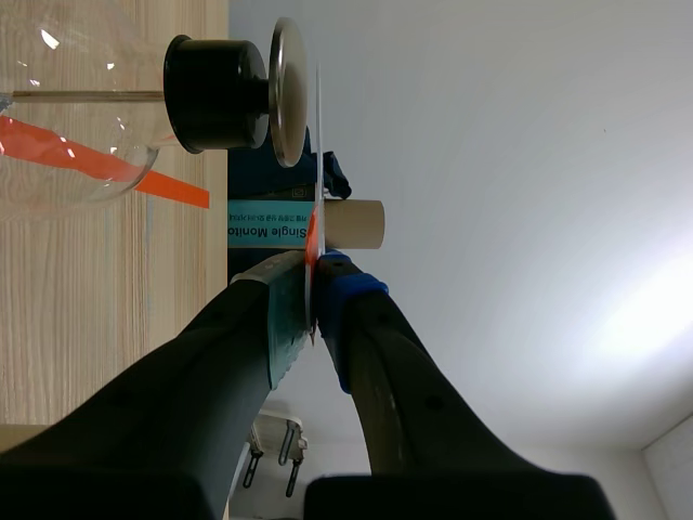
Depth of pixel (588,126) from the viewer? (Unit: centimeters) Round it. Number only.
109

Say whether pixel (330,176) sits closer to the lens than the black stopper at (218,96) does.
no

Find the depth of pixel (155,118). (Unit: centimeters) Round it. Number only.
15

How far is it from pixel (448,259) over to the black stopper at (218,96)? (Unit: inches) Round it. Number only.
53

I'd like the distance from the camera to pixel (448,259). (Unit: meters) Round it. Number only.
1.44

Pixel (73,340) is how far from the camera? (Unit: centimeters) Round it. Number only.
26

